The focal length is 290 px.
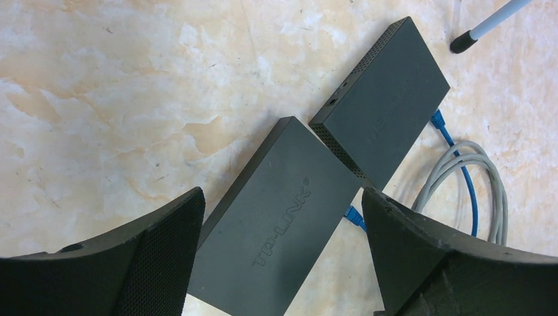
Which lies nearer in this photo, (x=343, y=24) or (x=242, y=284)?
(x=242, y=284)

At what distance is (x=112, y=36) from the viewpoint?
0.198 meters

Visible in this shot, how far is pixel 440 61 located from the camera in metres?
0.357

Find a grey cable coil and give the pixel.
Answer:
(460,178)

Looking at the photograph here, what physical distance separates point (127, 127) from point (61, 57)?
5.9 centimetres

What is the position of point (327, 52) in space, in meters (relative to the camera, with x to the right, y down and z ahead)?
(0.043, -0.104, 0.279)

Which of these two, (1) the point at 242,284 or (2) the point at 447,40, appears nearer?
(1) the point at 242,284

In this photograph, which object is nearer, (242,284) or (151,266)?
(151,266)

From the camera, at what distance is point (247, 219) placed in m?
0.224

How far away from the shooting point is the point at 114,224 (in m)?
0.204

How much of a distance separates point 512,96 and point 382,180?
12.68 inches

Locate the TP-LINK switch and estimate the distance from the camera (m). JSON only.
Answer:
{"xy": [283, 218], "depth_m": 0.238}

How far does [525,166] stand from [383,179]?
35.2cm

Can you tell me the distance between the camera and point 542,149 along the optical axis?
492 millimetres

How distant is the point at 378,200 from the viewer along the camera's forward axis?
124 mm

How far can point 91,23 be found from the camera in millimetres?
192

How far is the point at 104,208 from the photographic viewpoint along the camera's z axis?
20.1 cm

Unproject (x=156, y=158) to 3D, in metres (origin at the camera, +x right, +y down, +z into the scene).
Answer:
(-0.096, 0.000, 0.215)

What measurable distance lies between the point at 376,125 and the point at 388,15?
0.133 meters
